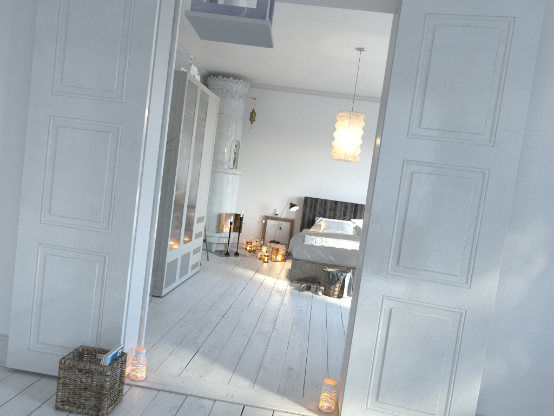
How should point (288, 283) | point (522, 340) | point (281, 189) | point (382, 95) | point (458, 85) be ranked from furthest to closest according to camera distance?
1. point (281, 189)
2. point (288, 283)
3. point (382, 95)
4. point (522, 340)
5. point (458, 85)

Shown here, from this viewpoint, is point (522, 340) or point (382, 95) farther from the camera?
point (382, 95)

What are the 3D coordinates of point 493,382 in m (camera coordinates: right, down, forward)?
(1.17, 0.90, 2.60)

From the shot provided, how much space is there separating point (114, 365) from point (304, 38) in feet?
13.0

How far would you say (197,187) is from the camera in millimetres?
5205

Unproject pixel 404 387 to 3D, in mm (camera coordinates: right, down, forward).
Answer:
(672, 896, 2529)

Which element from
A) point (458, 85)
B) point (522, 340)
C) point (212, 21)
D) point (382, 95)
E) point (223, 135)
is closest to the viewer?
point (212, 21)

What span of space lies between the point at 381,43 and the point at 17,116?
11.9 ft

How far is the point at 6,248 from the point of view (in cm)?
281

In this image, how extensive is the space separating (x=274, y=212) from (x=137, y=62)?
19.0 feet

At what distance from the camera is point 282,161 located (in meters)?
8.20

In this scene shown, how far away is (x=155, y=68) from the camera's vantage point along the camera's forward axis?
2.68 meters

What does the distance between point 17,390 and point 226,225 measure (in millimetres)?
5364

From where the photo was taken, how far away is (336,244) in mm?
6076

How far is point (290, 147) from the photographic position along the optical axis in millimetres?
8178

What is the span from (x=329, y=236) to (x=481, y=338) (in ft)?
14.4

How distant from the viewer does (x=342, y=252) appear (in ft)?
19.8

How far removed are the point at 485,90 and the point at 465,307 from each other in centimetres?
109

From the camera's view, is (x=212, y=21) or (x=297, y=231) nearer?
(x=212, y=21)

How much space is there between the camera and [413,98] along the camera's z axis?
96.5 inches

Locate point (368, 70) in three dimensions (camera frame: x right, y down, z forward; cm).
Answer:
(118, -188, 616)

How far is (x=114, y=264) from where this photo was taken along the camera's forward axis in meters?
2.67

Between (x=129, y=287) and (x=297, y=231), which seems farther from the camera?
(x=297, y=231)
